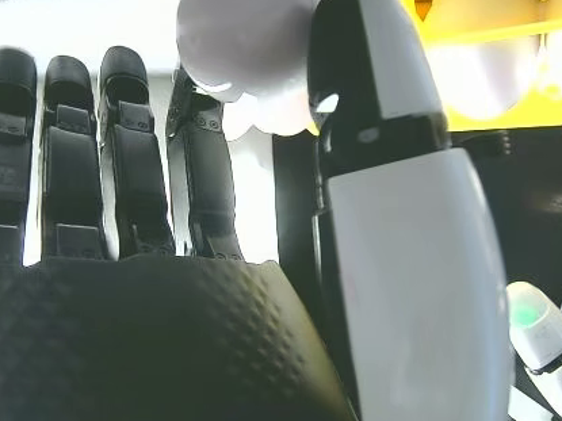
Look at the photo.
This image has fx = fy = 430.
Query: So how far away from us is the spot at (519, 18) in this picture?
Result: roughly 6.4 inches
Query: So how far away from us is the spot at (489, 15) in this picture?
Result: roughly 6.5 inches
Query: So how far away from us is the spot at (438, 56) in this picture?
Result: roughly 7.1 inches
Query: So how far away from us is the spot at (266, 163) in this picture?
Result: roughly 20.8 inches
Query: How far apart are the spot at (438, 56) and the spot at (489, 15) in real space, point to point?
Result: roughly 0.9 inches
Query: Distance of the spot at (519, 18) relative to the spot at (266, 163)?
Result: roughly 14.9 inches
